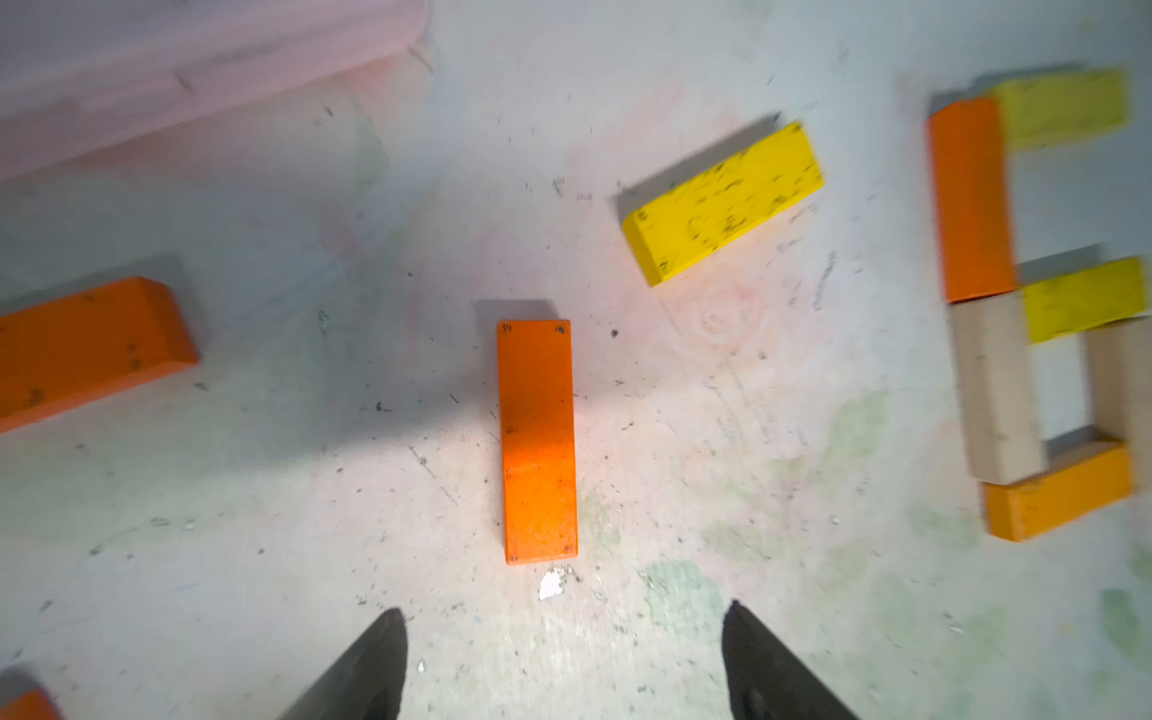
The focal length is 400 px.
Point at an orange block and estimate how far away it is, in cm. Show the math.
Position in the image: (534, 343)
Edge pixels: (502, 442), (573, 439)
Size in the image = √((573 - 502)² + (442 - 439)²) = 71 px
True size ≈ 2.7 cm
Distance = focal length · true size / size in the image = 400 · 2.7 / 71 = 15.2 cm
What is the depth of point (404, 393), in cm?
15.7
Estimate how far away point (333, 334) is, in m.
0.151
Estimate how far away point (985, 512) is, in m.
0.217
